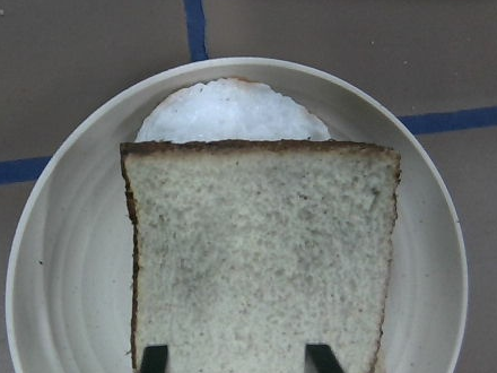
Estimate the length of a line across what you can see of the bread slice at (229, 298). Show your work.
Physical size ≈ 10.1 cm
Endpoints: (133, 298), (384, 298)
Size in the image = 384 - 133 = 251 px
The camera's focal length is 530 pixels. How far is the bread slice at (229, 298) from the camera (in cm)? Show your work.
Distance from the camera = focal length · physical size / size in the image = 530 · 10.1 / 251 = 21.3 cm
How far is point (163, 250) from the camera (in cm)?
19.5
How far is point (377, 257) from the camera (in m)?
0.208
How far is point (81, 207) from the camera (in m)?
0.224
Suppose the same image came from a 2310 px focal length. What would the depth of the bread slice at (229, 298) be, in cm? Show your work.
Distance from the camera = focal length · physical size / size in the image = 2310 · 10.1 / 251 = 93.0 cm
